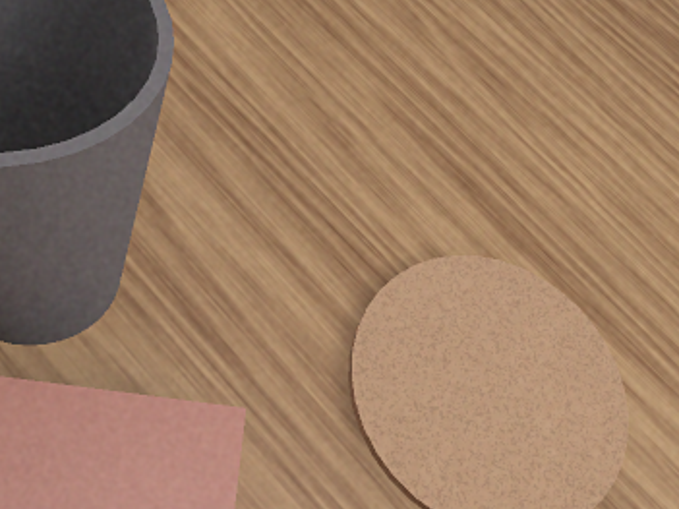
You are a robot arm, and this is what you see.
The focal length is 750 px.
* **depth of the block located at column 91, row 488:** 175 millimeters
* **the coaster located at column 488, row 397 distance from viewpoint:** 236 millimeters
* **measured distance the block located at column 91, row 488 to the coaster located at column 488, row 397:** 123 millimeters
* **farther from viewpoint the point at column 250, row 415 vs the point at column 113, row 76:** the point at column 250, row 415
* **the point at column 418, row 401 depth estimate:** 230 millimeters
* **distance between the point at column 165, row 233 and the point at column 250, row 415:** 66 millimeters
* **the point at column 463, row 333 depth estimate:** 247 millimeters
